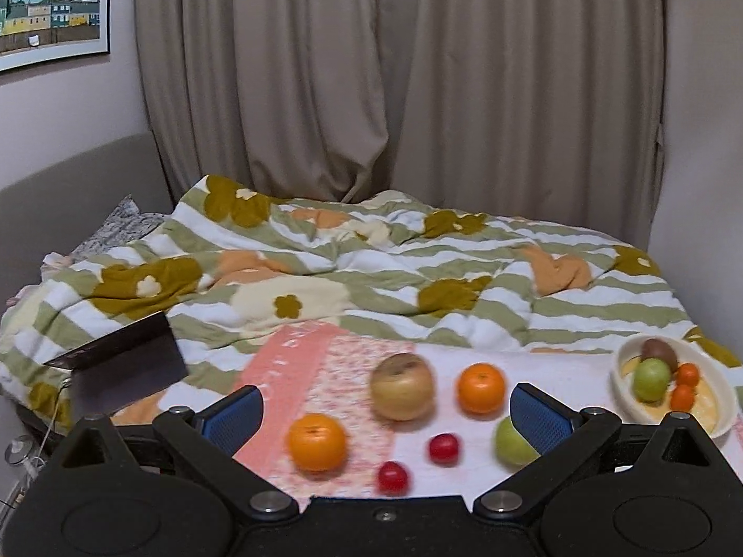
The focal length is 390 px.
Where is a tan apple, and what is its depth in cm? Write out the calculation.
Pixel: (402, 386)
Opposite edges: (402, 353), (402, 421)
Span in pixels = 421 - 353 = 68 px
Physical span ≈ 7.1 cm
Distance = focal length × physical span / span in pixels = 390 × 7.1 / 68 = 40.7 cm
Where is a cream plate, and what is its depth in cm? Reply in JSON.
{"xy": [717, 379], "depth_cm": 39.2}
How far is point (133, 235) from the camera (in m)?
1.151
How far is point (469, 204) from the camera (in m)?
1.563
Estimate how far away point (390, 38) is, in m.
1.225
